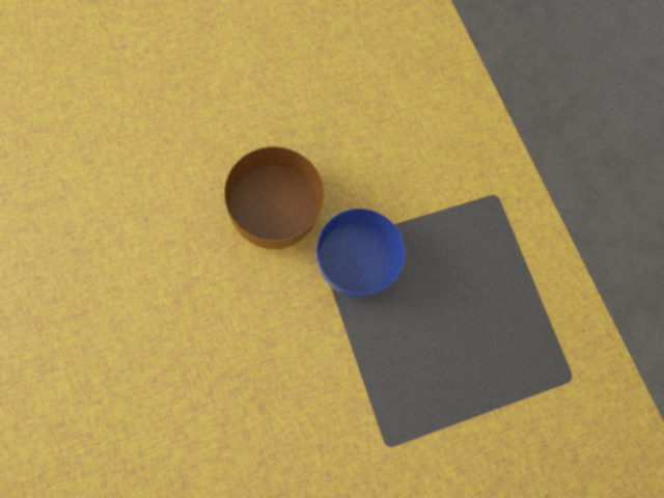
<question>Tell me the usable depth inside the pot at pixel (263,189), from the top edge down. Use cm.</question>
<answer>approx. 5.3 centimeters</answer>
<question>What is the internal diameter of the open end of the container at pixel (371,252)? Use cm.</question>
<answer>approx. 11.0 centimeters</answer>
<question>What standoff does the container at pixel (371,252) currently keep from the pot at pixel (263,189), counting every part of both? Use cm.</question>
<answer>approx. 1.2 centimeters</answer>
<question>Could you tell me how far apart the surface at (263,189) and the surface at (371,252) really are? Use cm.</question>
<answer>approx. 16.9 centimeters</answer>
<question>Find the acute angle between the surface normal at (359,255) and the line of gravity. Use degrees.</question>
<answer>approx. 0 degrees</answer>
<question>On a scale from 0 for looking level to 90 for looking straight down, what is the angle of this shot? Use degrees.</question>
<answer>approx. 74 degrees</answer>
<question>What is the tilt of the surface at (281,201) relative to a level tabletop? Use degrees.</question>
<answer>approx. 0 degrees</answer>
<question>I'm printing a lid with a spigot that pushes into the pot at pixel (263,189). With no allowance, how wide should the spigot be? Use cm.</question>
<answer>approx. 12.4 centimeters</answer>
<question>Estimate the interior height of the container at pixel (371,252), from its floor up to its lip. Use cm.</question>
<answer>approx. 4.6 centimeters</answer>
